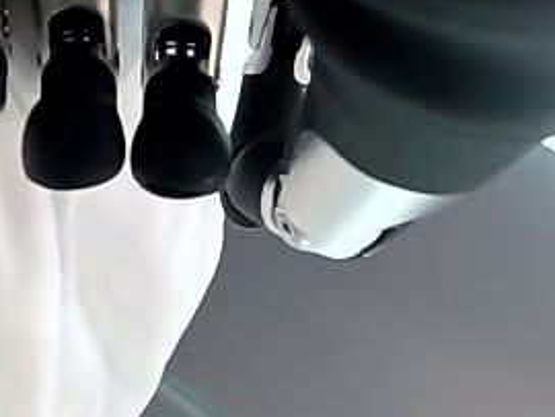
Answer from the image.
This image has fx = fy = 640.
Looking at this photo, is point (142,66) or point (35,237) farther from where the picture was taken? Answer: point (35,237)
Tell me which of point (527,81) and point (196,114) sits nearer to the lens. Answer: point (527,81)
Straight-line distance, point (249,19) to point (171,60)? I need it in millimeters. Leave out the unit. Answer: 22
For this image, determine the depth of point (249,19). I need it in millimeters. Leave out the unit. Answer: 150
What's the depth to point (25,210)? I need it in millimeters. Leave out the unit. Answer: 171
So how far away from us is point (171,60) in this picture? I need it in millimeters. Leave out the unit. Answer: 142
How far do you reckon point (142,66) is from point (25,210)? I need it in millimeters. Leave out the unit. Answer: 55
